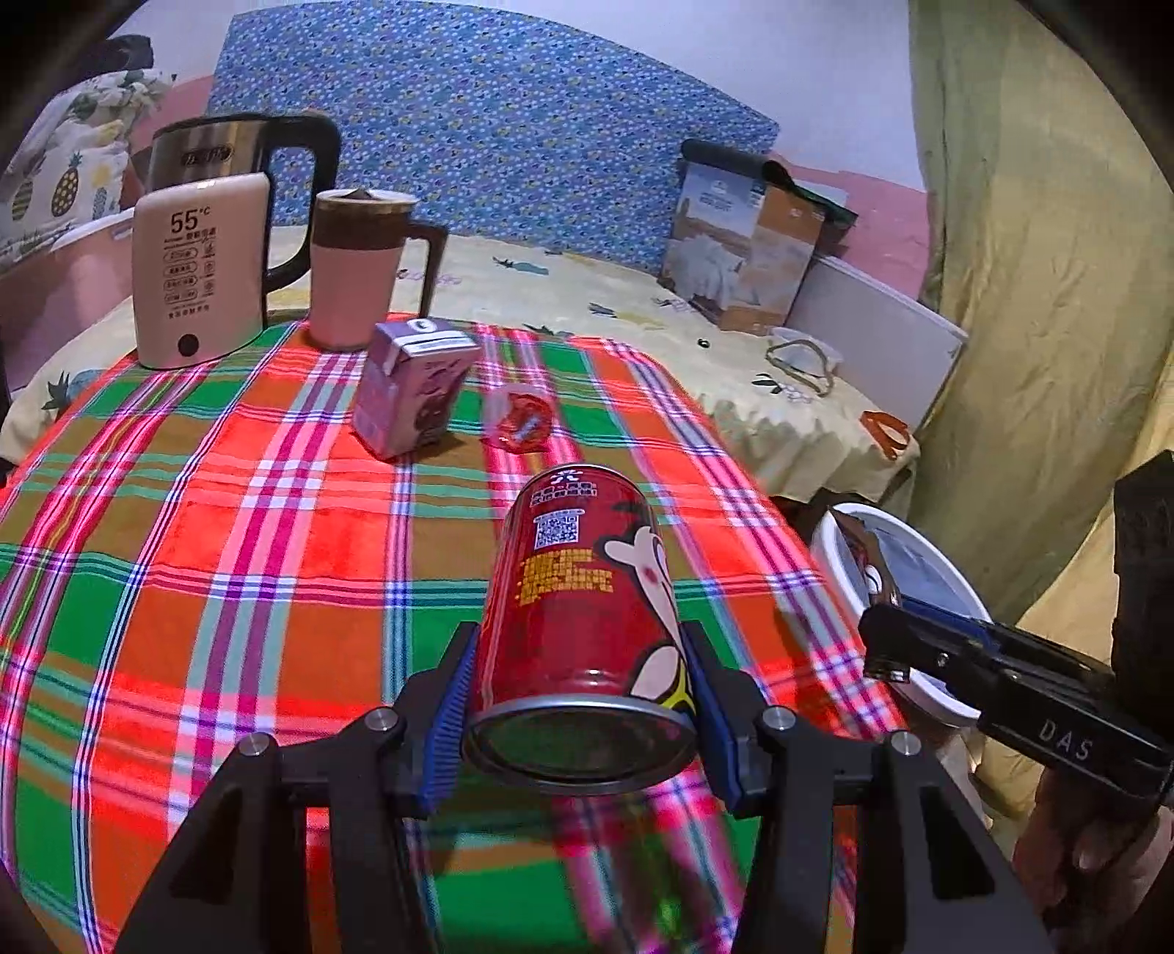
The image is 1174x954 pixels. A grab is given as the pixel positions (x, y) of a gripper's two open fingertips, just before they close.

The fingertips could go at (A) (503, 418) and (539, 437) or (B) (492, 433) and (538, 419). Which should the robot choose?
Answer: B

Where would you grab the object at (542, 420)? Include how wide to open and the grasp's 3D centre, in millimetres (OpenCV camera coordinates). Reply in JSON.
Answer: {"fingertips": [[480, 404], [565, 454]], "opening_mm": 73, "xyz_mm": [-40, -57, 290]}

